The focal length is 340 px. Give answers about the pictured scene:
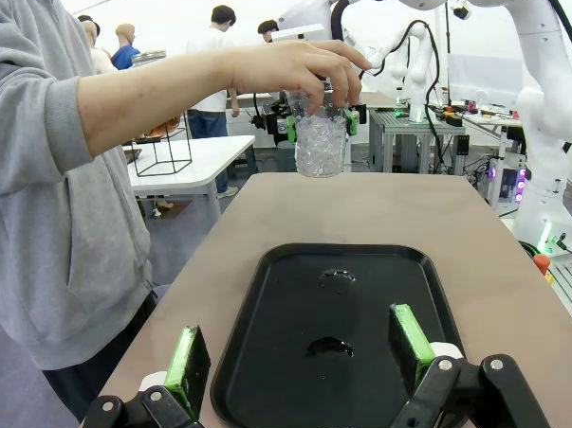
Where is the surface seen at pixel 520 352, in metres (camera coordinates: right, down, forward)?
(0.280, 0.165, 0.318)

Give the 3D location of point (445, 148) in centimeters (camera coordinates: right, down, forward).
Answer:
(124.2, -51.8, 245.2)

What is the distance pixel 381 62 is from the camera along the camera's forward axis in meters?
2.250

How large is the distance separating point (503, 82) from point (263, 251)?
220.6cm

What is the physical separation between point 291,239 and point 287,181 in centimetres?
28.9

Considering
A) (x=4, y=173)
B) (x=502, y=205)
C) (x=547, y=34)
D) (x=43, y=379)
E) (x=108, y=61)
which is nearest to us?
(x=4, y=173)

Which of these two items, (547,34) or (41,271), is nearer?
(41,271)

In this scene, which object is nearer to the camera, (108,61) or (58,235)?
(58,235)

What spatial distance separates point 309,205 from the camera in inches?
28.96

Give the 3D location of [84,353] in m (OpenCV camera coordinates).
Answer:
(-0.297, 0.205, 0.417)

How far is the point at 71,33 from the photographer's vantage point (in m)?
0.396

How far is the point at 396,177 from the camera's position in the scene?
2.823 ft

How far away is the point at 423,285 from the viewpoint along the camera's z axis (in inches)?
18.10

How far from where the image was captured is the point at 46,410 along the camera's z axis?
1.028m

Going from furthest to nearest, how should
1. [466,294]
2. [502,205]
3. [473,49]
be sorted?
[473,49] > [502,205] > [466,294]

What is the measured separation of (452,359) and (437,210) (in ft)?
2.120

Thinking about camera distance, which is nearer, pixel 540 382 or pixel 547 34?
pixel 540 382

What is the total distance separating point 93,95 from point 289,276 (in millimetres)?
361

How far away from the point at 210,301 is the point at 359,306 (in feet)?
0.673

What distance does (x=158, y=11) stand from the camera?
141.49 inches

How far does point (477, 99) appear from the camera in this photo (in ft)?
6.823

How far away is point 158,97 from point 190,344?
0.836 ft

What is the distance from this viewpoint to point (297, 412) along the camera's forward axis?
11.68 inches
